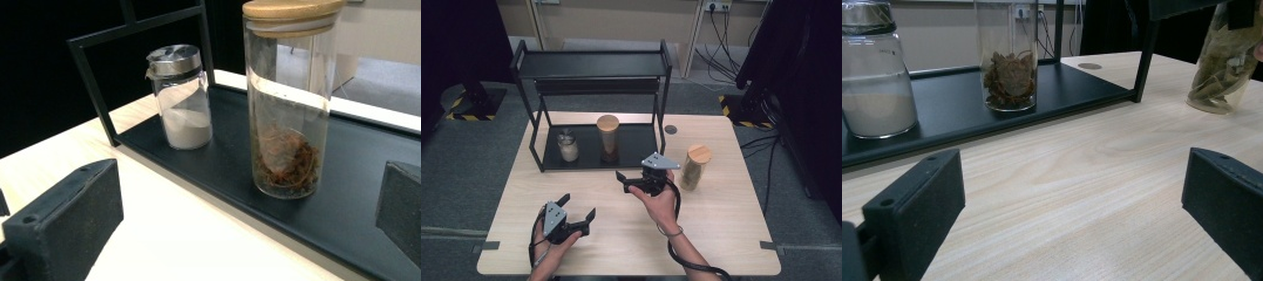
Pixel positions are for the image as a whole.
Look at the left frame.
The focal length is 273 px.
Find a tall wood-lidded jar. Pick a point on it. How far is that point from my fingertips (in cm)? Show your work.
Where the fingertips would meet: at (243, 165), depth ~ 11.2 cm
Tall wood-lidded jar: at (286, 113), depth ~ 19.8 cm
Ahead = object depth - fingertip depth = 19.8 - 11.2 = 8.6 cm
Right of the fingertips ~ 3.8 cm
Down from the fingertips ~ -3.3 cm
Straight-line distance = sqrt(ahead**2 + right**2 + down**2) = sqrt(8.6**2 + 3.8**2 + (-3.3)**2) = 10.0 cm
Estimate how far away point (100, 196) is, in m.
0.080
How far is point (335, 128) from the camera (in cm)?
33.3
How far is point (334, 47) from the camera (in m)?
0.183
